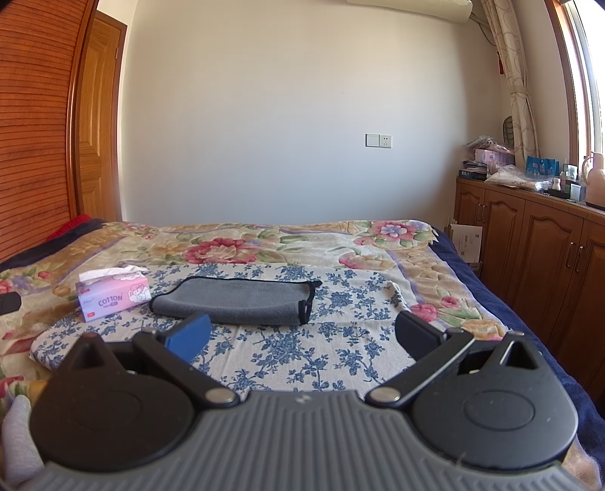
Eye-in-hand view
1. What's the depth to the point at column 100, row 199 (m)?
1.61 meters
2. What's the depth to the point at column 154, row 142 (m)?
1.75 meters
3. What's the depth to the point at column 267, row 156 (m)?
1.77 meters
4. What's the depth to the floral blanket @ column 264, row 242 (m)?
0.99 meters
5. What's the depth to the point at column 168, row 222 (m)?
1.95 meters
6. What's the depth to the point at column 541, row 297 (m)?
0.87 meters
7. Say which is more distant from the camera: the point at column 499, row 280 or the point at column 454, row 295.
The point at column 499, row 280
